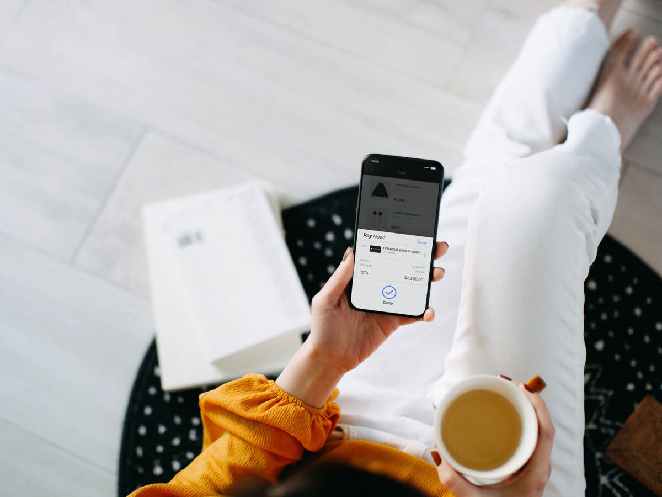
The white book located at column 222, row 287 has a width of 188mm.
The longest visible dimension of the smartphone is 144mm.
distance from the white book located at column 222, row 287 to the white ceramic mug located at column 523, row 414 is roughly 427mm
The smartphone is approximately 75mm in width.
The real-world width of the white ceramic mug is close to 79mm.
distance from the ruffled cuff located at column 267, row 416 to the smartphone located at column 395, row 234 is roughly 199mm
